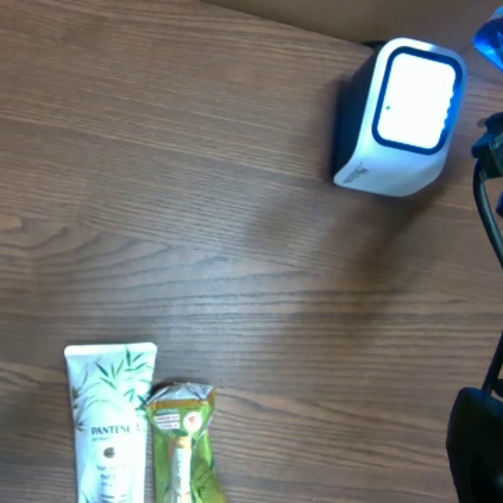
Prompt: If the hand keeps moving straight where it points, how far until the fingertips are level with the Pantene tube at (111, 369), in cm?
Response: 22.6 cm.

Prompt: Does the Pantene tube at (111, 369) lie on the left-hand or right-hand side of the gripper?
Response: Left.

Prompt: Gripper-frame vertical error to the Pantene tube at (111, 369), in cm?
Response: Down by 18.1 cm.

